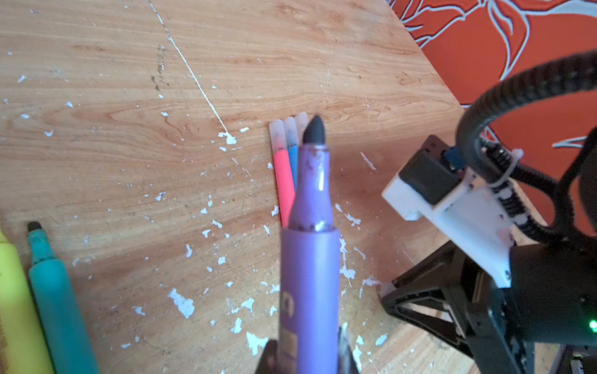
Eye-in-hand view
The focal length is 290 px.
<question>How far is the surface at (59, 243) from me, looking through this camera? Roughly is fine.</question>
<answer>173 millimeters.</answer>
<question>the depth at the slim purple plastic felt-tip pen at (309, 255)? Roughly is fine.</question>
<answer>66 millimeters.</answer>
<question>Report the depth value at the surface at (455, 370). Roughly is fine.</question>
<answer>266 millimeters.</answer>
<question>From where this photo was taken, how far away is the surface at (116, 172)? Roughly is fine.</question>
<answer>207 millimeters.</answer>
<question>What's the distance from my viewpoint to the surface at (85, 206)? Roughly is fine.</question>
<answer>188 millimeters.</answer>
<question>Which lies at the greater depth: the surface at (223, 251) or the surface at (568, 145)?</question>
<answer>The surface at (568, 145).</answer>
